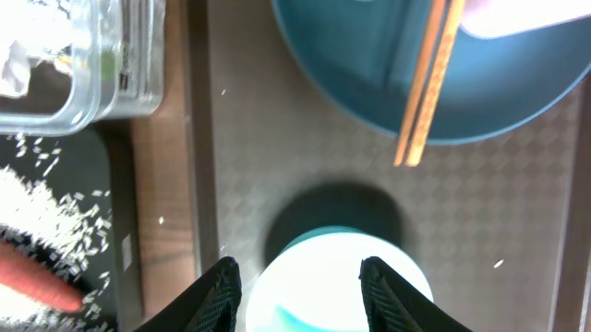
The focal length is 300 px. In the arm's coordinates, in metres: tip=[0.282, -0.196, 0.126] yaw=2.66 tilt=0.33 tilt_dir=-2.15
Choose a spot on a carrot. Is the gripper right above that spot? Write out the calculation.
Carrot: at (25, 276)
Where the gripper would land: (290, 189)
Gap right in the picture: about -0.195 m
Gap up in the picture: about -0.063 m
Picture right, in the arm's axes = (cos(yaw), sin(yaw)) = (cos(2.66), sin(2.66)) = (-0.886, 0.463)
Picture up, in the arm's axes = (-sin(yaw), cos(yaw)) = (-0.463, -0.886)
Move = gap right * picture right + gap up * picture up = -0.195 * (-0.886, 0.463) + (-0.063) * (-0.463, -0.886) = (0.202, -0.034) m
Goal = tip + move = (0.282, -0.196) + (0.202, -0.034) = (0.484, -0.230) m
Length of the move = sqrt(0.202^2 + (-0.034)^2) = 0.205 m
Lined up (within 0.02 m)? 0.205 >= 0.02, so no
